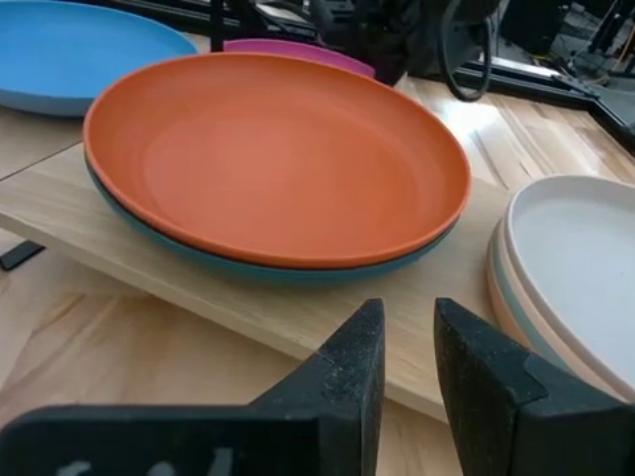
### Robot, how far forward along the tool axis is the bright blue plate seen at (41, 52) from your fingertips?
0.310 m

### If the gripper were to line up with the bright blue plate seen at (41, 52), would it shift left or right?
left

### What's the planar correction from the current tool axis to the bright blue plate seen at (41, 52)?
left 0.302 m, then up 0.078 m

